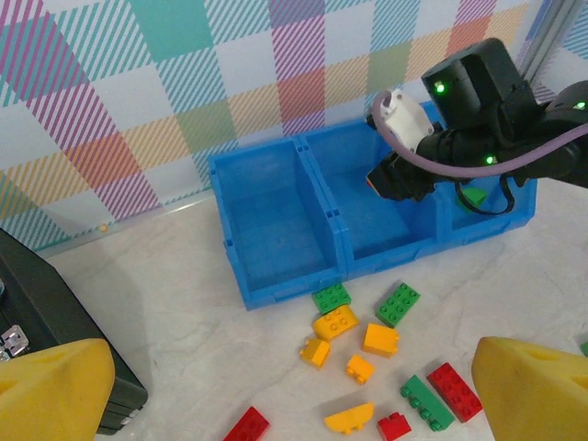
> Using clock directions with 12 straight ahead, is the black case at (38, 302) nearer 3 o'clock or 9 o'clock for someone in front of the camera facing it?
3 o'clock
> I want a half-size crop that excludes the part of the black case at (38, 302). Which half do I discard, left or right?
left
